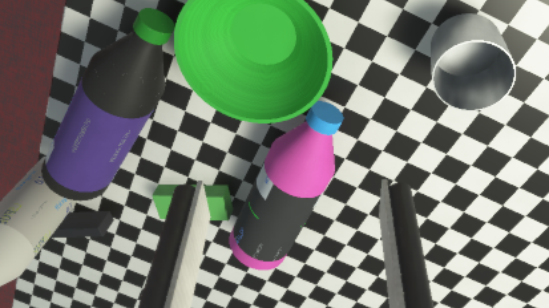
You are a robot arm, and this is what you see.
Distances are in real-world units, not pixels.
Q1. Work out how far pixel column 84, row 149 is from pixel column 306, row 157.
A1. About 19.9 centimetres.

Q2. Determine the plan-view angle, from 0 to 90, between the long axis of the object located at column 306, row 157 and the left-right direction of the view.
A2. About 70 degrees.

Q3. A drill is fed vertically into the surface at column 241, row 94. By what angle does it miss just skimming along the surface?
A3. About 38 degrees.

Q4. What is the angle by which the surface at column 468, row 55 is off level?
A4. About 0 degrees.

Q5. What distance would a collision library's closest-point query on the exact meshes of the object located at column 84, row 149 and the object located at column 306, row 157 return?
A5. About 10.7 centimetres.

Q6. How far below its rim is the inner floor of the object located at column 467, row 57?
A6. About 5.2 centimetres.

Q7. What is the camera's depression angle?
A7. About 51 degrees.

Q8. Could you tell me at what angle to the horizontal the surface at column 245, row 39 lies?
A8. About 0 degrees.

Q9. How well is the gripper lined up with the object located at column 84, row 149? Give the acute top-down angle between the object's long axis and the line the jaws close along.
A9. About 55 degrees.

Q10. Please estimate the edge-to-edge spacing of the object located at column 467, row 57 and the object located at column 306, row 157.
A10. About 8.5 centimetres.

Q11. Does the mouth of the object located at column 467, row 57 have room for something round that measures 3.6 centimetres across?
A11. Yes.

